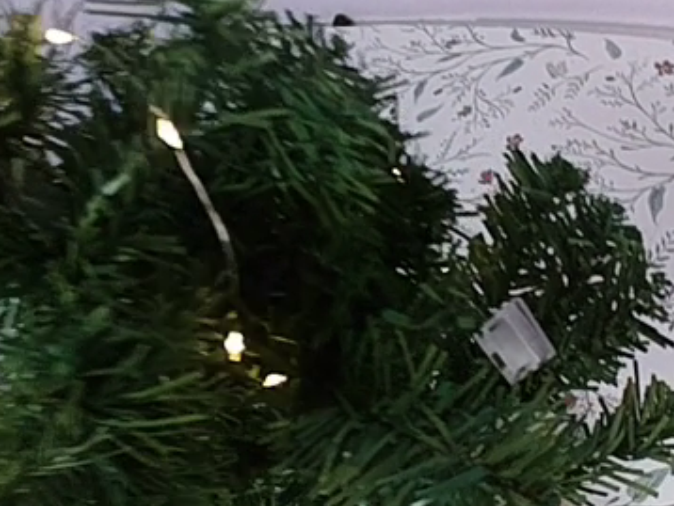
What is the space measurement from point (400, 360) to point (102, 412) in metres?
0.069

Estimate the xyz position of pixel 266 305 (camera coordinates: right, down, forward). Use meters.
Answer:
(-0.017, 0.012, 0.149)

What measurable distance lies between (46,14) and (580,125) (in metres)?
0.671

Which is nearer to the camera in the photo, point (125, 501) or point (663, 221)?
point (125, 501)

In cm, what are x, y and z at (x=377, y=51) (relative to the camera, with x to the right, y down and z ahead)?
(4.6, -23.0, 70.8)

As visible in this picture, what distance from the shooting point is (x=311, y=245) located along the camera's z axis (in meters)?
0.153

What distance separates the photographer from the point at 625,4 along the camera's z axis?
0.518m

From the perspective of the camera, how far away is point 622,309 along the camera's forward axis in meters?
0.200

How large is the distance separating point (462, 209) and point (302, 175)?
0.382 meters

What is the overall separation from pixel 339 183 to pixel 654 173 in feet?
1.196

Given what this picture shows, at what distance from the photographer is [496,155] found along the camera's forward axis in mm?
526

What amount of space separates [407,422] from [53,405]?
0.076 metres

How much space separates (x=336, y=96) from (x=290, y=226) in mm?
34

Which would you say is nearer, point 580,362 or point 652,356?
point 580,362

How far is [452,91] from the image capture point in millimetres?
599

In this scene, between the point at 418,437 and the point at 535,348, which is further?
the point at 535,348

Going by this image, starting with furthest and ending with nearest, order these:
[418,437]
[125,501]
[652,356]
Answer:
[652,356] > [418,437] > [125,501]

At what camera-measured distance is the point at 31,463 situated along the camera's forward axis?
0.103 metres

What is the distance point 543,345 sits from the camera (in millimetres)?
226

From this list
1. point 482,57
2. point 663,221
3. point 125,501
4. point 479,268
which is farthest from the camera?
point 482,57

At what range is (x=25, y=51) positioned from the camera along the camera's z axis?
0.414ft

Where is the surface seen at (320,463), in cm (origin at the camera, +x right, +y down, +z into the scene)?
(-0.4, 4.8, 14.0)

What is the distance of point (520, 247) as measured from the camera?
0.241 meters
